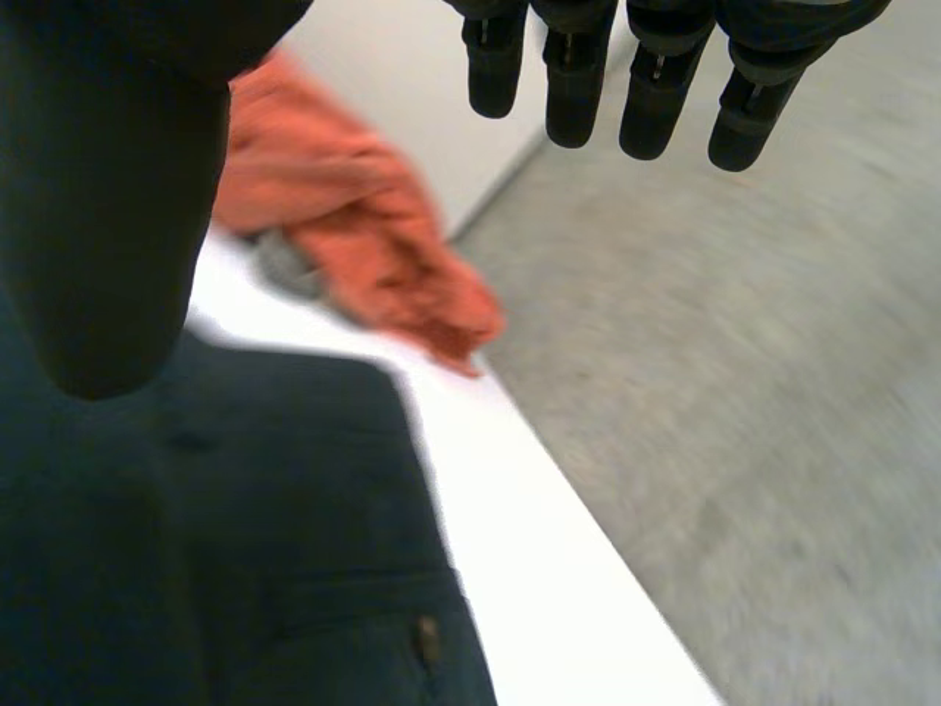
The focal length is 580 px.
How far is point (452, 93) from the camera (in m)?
0.858
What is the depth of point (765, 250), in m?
0.665
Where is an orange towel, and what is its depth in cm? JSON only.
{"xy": [309, 172], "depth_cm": 51.2}
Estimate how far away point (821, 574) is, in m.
0.543
